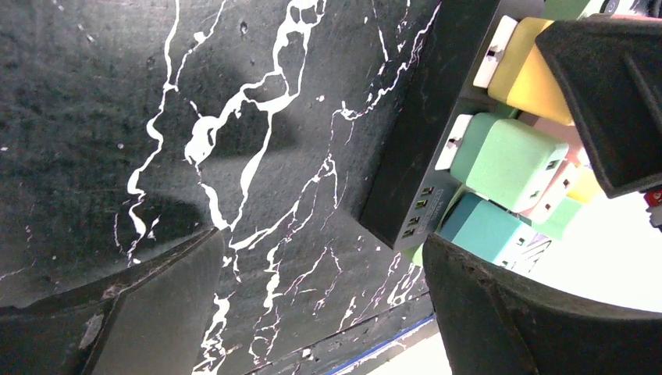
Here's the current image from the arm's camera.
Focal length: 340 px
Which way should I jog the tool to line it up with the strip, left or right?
right

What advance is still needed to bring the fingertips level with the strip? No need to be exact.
~52 millimeters

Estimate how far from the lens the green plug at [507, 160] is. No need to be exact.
~171 millimeters

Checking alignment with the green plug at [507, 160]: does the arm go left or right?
right

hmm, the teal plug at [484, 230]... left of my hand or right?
right

